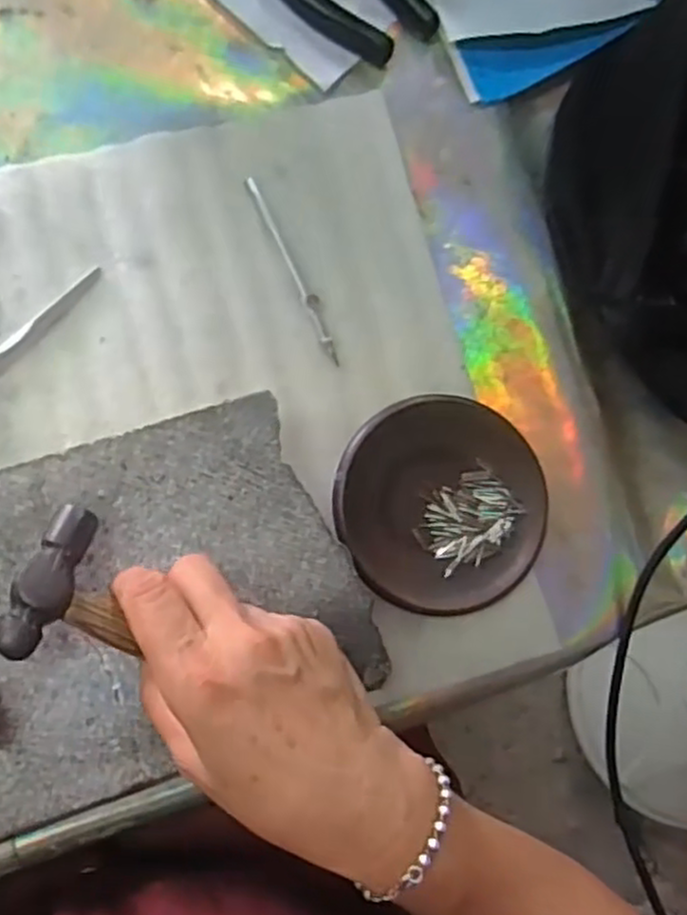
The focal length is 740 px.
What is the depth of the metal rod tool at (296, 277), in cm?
39.4
